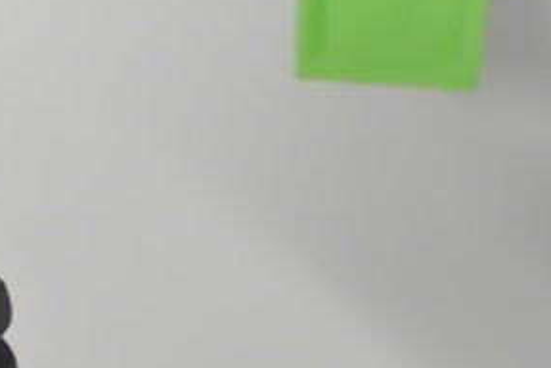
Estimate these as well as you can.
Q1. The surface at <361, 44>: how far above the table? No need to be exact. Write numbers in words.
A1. Eleven centimetres.

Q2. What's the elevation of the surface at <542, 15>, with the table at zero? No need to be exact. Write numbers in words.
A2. Zero centimetres.

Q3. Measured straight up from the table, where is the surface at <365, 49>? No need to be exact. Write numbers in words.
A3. Eleven centimetres.

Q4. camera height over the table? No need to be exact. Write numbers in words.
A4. Thirty-seven centimetres.

